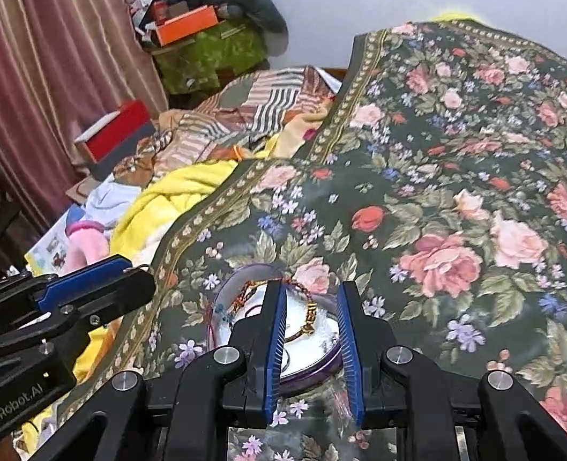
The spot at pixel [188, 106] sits 166.3 cm from the camera.
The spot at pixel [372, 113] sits 49.8 cm from the camera.
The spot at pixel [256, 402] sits 6.9 cm from the camera.
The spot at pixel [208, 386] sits 7.0 cm from the camera.
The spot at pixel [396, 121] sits 48.9 cm from the camera.
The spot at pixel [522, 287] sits 19.7 cm from the camera.
